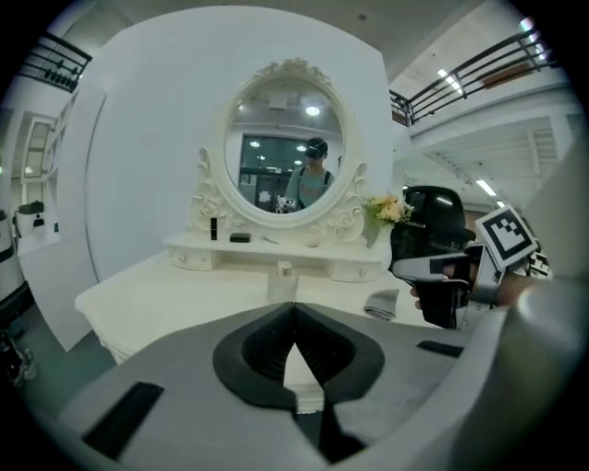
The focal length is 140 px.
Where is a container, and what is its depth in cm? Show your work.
Position in the image: (285, 281)
Endpoints: (268, 281), (298, 283)
Size in pixels = sqrt((298 - 268)**2 + (283 - 281)**2) = 30 px
Physical size ~ 6.0 cm
Distance = focal length * physical size / size in pixels = 140 * 6.0 / 30 = 28.0 cm
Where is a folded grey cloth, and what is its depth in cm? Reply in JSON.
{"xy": [381, 303], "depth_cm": 27.5}
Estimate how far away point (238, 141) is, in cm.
44.1
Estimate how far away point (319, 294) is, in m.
0.338
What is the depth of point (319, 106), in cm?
43.6
